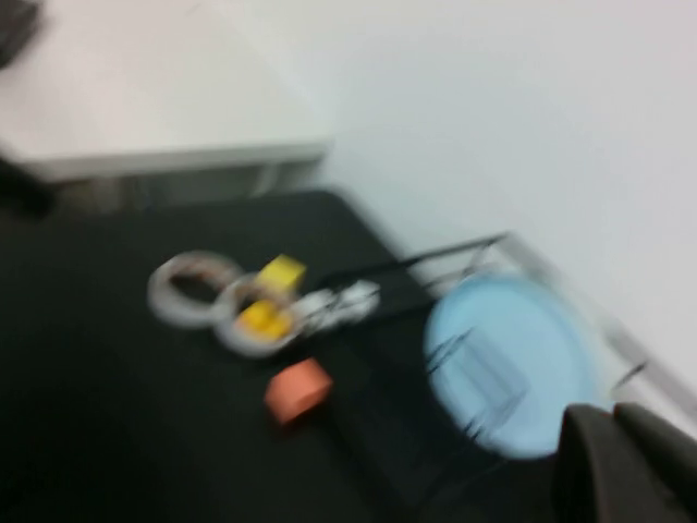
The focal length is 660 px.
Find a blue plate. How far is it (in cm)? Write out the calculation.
Position in the image: (506, 353)
Opposite edges: (454, 421), (564, 306)
Apparent size = sqrt((564 - 454)^2 + (421 - 306)^2) = 159 px
True size: about 16.0 cm
Depth = focal length * true size / apparent size = 660 * 16.0 / 159 = 66.4 cm
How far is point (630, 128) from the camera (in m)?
0.67
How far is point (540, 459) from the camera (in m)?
0.68
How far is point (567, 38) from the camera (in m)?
0.69
